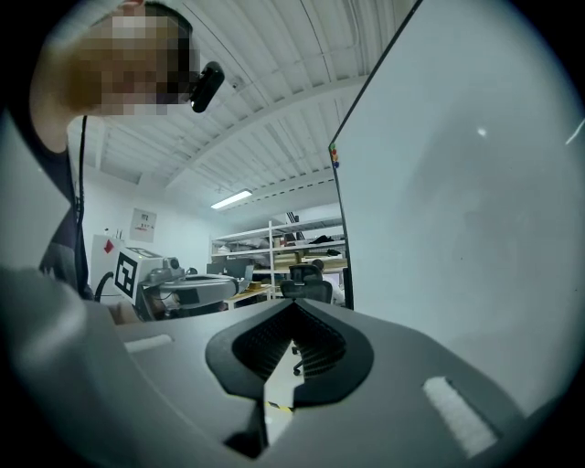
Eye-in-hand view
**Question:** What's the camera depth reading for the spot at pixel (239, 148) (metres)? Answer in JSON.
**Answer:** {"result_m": 1.89}

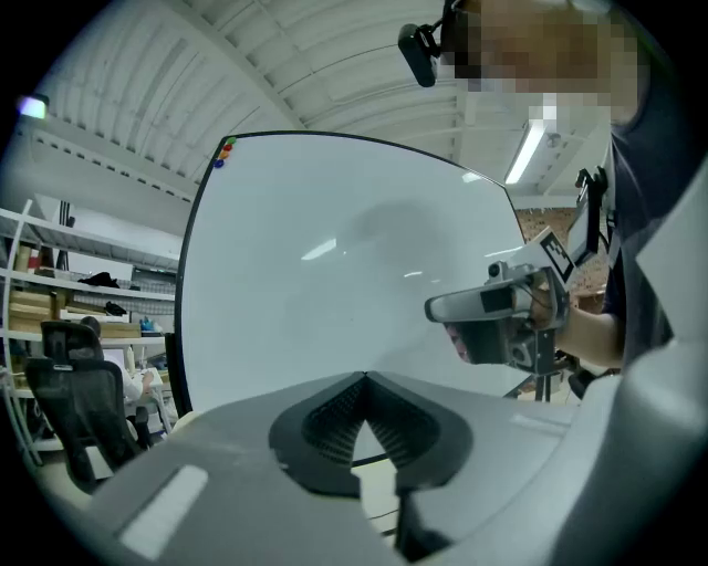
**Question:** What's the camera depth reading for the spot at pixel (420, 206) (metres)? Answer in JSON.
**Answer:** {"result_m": 0.42}

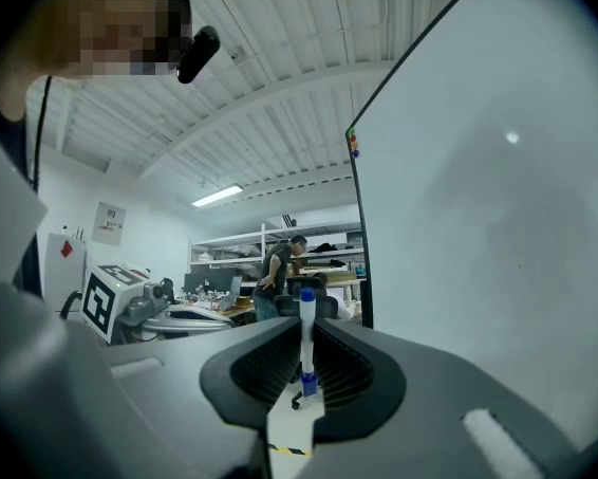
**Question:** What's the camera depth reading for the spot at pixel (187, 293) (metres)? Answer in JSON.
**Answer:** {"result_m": 2.65}

